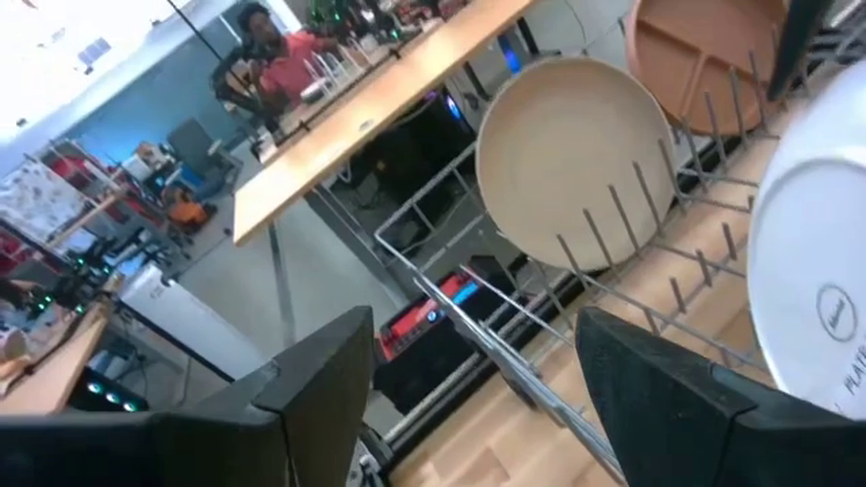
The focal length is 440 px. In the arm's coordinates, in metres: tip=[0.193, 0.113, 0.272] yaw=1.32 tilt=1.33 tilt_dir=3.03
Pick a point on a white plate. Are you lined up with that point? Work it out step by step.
White plate: pixel (819, 276)
Going straight down, the gripper lands: below the image
Offset right in the image ≈ 0.116 m
Offset up in the image ≈ 0.068 m
Image right, in the arm's axes = (cos(yaw), sin(yaw)) = (cos(1.32), sin(1.32)) = (0.248, 0.969)
Image up, in the arm's axes = (-sin(yaw), cos(yaw)) = (-0.969, 0.248)
Move = offset right · image right + offset up · image up = 0.116 · (0.248, 0.969) + 0.068 · (-0.969, 0.248) = (-0.037, 0.129) m
Target = tip + move = (0.193, 0.113) + (-0.037, 0.129) = (0.156, 0.242) m
Length of the move = √((-0.037)² + 0.129²) = 0.134 m
Lined up (within 0.02 m)? 0.134 ≥ 0.02, so no
